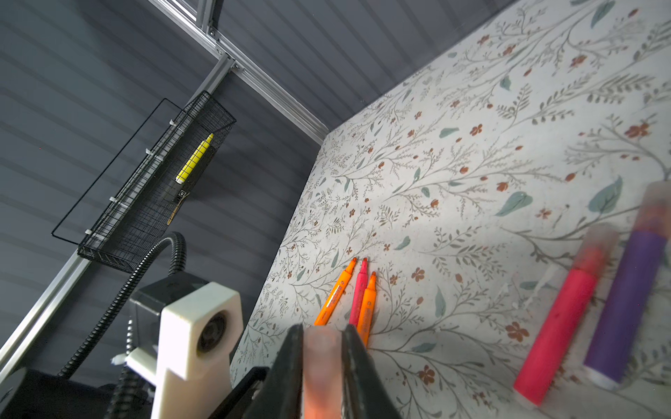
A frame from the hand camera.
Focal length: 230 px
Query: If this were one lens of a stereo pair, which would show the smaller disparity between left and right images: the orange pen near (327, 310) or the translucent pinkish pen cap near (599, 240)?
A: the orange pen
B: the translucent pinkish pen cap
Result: A
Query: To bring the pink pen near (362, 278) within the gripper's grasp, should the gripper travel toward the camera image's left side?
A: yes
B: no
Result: B
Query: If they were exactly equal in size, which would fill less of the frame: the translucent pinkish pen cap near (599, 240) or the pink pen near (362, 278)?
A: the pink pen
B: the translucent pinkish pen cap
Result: A
